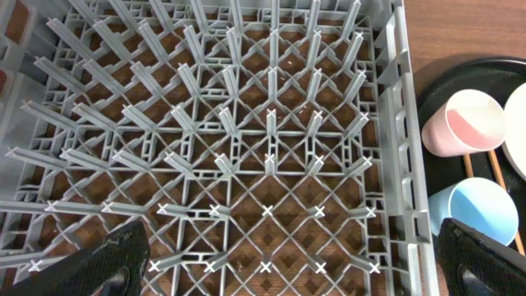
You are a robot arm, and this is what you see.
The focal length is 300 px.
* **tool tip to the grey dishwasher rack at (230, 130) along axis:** 0.283 metres
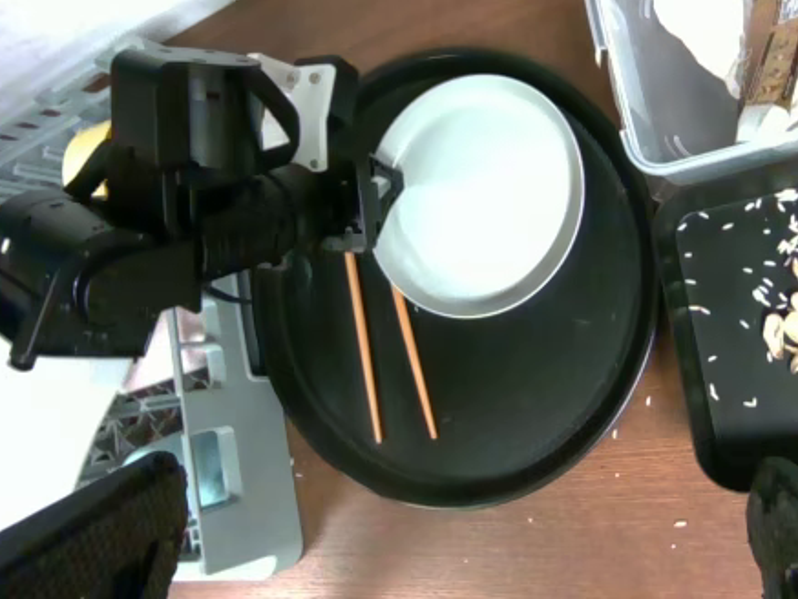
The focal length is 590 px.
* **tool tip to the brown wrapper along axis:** 0.306 metres
